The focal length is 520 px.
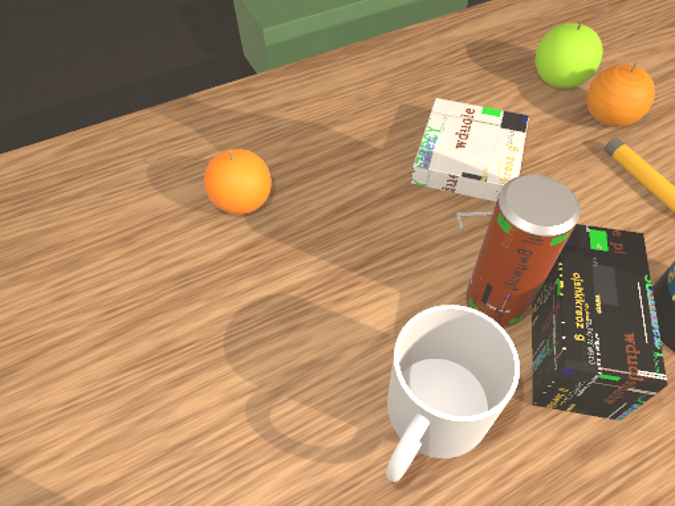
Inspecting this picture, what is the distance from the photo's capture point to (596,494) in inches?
13.96

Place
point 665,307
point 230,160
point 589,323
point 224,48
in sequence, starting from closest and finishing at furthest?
point 589,323
point 665,307
point 230,160
point 224,48

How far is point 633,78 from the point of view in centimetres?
52.5

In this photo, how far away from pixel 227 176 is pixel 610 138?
0.41 m

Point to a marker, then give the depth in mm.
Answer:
[653,180], 503 mm

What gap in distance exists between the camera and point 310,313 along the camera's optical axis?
445 millimetres

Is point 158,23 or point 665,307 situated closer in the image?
point 665,307

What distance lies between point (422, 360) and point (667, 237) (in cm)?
27.3

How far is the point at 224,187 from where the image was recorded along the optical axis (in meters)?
0.47

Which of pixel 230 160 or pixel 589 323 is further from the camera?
pixel 230 160

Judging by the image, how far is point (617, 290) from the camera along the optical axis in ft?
1.20

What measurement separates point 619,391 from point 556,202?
0.14 metres

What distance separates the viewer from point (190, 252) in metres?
0.49

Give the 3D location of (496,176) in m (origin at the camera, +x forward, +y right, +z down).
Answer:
(0.497, 0.153, -0.073)

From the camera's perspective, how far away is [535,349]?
0.41 metres

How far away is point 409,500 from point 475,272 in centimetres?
17.5

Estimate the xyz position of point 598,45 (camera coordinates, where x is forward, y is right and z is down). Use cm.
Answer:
(56.5, 28.7, -22.8)

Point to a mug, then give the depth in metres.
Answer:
(450, 380), 0.402 metres

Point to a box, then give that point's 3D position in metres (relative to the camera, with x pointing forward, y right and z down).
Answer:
[470, 149], at (0.520, 0.133, -0.105)

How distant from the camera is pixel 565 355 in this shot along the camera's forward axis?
0.34m
